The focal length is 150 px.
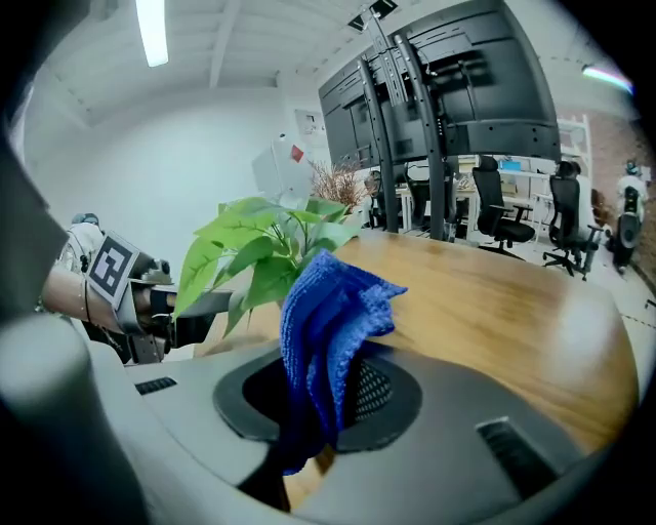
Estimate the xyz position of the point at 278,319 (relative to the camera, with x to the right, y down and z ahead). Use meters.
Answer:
(-0.083, 0.099, 0.249)

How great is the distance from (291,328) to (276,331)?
178 mm

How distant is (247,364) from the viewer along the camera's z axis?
0.203 feet

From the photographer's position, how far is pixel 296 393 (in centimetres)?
7.2

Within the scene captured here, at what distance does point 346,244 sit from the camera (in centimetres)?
49.3

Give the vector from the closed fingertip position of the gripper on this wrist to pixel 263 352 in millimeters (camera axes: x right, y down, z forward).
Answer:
(-28, -2, -31)

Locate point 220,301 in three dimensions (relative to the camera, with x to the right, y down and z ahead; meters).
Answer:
(-0.122, 0.047, 0.155)

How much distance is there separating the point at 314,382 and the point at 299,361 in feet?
0.06

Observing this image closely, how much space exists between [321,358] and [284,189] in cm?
163.2

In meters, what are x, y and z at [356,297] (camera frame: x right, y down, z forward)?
(0.016, 0.020, 0.084)

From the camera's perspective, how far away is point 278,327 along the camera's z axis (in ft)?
0.76

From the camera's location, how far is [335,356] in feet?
0.25

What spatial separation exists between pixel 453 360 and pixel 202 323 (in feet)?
1.02

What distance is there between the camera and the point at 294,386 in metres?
0.07

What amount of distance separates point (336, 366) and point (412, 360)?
0.04 m

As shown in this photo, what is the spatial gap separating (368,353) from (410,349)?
114 millimetres

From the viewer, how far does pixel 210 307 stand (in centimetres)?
14.7

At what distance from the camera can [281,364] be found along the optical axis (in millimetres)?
73

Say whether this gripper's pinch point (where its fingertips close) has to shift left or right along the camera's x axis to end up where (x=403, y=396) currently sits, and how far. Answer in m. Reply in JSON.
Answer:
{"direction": "right", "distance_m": 0.036}

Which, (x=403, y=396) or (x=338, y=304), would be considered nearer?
(x=403, y=396)

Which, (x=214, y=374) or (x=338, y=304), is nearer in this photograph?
(x=214, y=374)

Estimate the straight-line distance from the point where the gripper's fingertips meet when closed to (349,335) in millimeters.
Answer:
37

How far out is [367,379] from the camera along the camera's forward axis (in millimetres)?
70

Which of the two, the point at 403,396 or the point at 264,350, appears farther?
the point at 264,350
